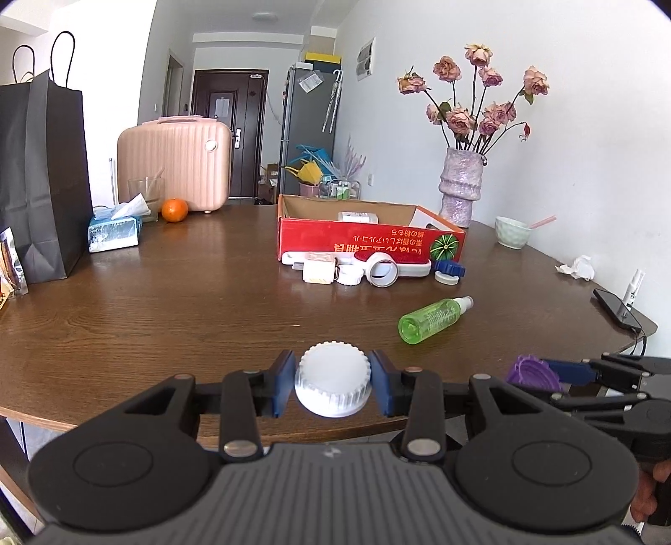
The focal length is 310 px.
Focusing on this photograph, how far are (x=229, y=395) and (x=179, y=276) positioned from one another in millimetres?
369

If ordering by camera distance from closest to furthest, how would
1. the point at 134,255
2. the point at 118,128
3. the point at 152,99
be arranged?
the point at 134,255, the point at 118,128, the point at 152,99

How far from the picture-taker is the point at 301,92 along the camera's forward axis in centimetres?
281.2

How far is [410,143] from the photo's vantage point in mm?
1594

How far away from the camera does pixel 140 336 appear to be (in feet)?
0.884

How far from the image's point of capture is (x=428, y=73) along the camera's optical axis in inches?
51.55

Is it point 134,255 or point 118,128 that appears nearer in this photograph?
point 134,255

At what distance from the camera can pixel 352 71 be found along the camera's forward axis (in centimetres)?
246.8

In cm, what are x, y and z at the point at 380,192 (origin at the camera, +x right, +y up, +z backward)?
(31.0, 58.5, -202.5)

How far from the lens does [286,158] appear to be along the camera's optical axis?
308.0 centimetres

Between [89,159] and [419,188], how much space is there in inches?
112.42

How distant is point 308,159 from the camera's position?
2.886 m

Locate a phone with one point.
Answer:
(617, 312)

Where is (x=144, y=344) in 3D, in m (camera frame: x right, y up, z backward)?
(-0.184, -0.062, -0.260)

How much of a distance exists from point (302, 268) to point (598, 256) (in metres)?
0.732

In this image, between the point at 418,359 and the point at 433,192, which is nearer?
the point at 418,359

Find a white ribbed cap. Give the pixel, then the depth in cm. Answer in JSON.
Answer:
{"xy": [334, 384], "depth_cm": 12.6}

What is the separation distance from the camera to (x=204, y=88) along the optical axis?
12.682 ft

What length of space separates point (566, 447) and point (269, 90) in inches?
203.27
